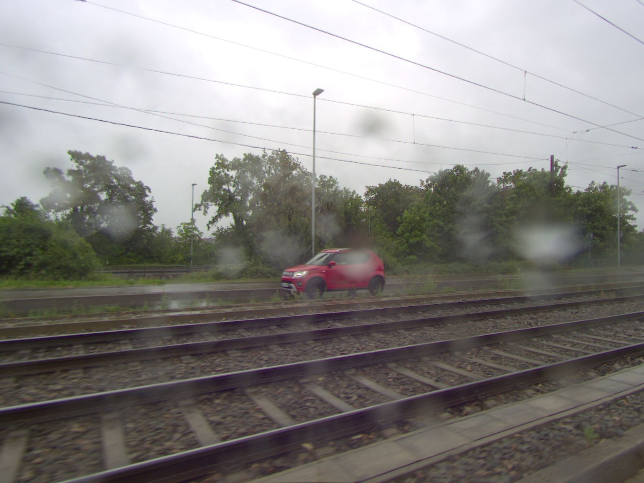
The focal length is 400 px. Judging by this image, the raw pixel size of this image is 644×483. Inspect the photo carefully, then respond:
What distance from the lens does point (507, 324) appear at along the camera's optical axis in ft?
26.0

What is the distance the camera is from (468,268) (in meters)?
24.1

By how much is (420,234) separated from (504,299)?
10.9 metres

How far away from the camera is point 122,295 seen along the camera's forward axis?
12225 millimetres

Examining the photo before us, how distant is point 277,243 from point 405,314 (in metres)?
10.2

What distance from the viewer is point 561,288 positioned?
51.2ft

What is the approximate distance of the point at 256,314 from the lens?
8.79 meters

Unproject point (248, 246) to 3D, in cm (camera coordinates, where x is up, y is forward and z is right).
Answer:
(-55, 4335, -809)

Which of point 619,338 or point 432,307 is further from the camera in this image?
point 432,307

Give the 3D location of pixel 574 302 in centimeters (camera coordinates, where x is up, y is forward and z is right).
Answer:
(-163, 1105, 699)

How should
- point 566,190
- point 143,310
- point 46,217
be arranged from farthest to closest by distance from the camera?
1. point 566,190
2. point 46,217
3. point 143,310

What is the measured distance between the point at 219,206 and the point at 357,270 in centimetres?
3482

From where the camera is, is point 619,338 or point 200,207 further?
point 200,207

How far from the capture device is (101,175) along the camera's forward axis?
32.3 meters

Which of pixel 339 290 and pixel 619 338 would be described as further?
pixel 339 290

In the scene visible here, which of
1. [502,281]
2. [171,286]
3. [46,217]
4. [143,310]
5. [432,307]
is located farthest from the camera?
[46,217]

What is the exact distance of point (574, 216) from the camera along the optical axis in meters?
39.6

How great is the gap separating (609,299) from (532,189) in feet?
103

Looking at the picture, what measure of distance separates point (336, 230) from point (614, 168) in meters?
32.3

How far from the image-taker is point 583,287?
47.6ft

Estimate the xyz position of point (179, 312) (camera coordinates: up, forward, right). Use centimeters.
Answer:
(-143, 819, -297)

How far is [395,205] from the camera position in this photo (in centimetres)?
6283

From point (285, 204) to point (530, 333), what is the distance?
2374cm
